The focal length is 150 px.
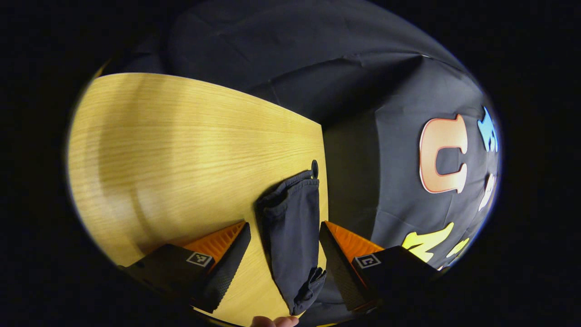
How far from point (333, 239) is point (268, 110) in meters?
0.20

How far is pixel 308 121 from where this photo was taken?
37.7cm

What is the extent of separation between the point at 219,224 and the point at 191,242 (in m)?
0.04

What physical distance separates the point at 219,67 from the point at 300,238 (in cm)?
60.1

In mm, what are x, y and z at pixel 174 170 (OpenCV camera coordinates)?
(-86, 3, 84)

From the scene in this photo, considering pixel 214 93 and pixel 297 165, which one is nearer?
pixel 214 93

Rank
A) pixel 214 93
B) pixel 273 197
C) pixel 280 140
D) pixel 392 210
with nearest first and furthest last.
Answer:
pixel 214 93
pixel 273 197
pixel 280 140
pixel 392 210

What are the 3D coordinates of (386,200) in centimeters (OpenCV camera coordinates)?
(31.8, 12.5, 39.1)

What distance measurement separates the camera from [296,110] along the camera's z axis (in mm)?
518

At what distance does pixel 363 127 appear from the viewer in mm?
396

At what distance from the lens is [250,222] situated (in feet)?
0.49

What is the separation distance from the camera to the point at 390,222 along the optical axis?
389mm

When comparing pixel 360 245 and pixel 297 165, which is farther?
pixel 297 165

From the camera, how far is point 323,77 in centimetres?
39.8

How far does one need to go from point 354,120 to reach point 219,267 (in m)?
0.50

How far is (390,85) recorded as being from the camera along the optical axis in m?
0.31

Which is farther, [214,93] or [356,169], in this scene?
[356,169]

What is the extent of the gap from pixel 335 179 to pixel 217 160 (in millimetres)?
440

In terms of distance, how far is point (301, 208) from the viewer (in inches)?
9.76

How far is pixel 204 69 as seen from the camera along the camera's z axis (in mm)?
330

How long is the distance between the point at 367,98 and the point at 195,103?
46.9cm

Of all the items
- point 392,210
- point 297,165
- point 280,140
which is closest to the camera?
point 280,140

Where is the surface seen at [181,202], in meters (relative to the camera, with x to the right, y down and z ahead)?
(-0.082, 0.031, 0.084)
